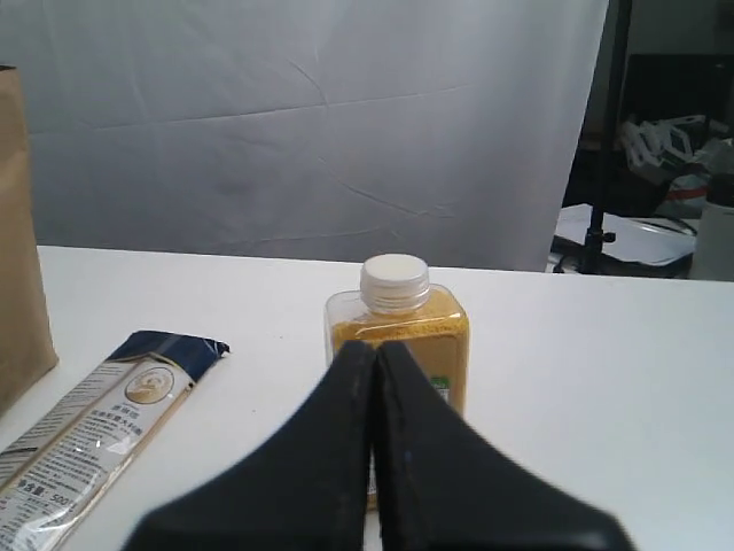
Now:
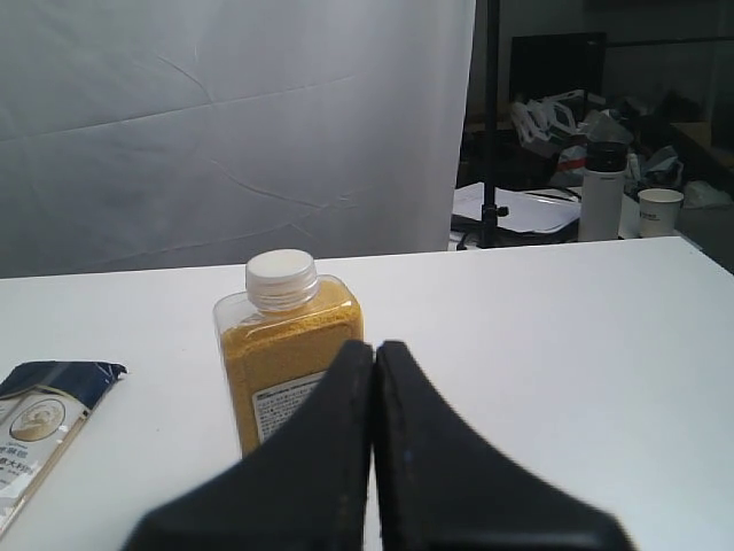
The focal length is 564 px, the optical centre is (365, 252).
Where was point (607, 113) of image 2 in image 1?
[729, 142]
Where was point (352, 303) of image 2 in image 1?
[461, 315]
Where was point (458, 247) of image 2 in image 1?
[555, 269]
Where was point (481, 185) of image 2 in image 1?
[586, 207]
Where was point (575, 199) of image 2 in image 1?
[688, 232]
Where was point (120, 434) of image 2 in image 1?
[221, 410]
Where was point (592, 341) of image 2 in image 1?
[706, 387]
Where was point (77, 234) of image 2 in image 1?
[188, 217]
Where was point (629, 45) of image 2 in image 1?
out of view
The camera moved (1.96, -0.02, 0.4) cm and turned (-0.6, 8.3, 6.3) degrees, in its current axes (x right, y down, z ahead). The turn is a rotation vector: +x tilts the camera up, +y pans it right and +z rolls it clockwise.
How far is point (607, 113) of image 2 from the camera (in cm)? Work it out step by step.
Same point in image 1: (729, 142)
Lens distortion: small
Without the rotation = (729, 142) rotated by (0.6, -8.3, -6.3) degrees = (610, 112)
Parallax in x = 610 − 607 = 3 px, too small to triangulate
Depth ≈ 369.4 cm
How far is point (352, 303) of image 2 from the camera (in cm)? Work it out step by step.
Same point in image 1: (461, 315)
Lens distortion: small
Without the rotation = (461, 315) rotated by (0.6, -8.3, -6.3) degrees = (384, 302)
Parallax in x = 384 − 352 = 32 px
Pixels from centre = 384 − 365 = 19 px
Depth = (focal length × move right − pixels from centre × move ahead) / parallax = (564 × 1.96 − 19 × 0.4) / 32 = (1105.44 − 7.6) / 32 = 1097.84 / 32 = 34.3 cm
